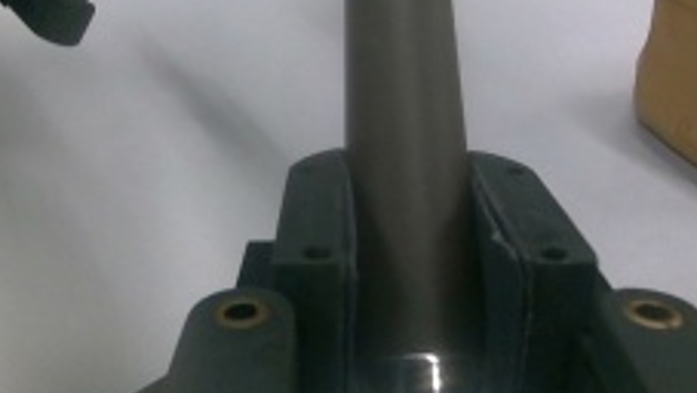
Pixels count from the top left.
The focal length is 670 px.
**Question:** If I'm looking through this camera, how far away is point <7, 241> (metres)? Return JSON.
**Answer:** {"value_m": 0.255}

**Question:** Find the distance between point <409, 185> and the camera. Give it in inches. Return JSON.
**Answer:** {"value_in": 3.6}

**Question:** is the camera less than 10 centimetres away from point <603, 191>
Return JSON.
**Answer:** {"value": false}

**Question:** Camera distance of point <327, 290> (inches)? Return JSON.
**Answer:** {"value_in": 2.9}

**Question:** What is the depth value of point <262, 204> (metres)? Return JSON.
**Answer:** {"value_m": 0.261}

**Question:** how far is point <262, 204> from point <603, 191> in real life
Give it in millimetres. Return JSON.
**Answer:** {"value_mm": 130}

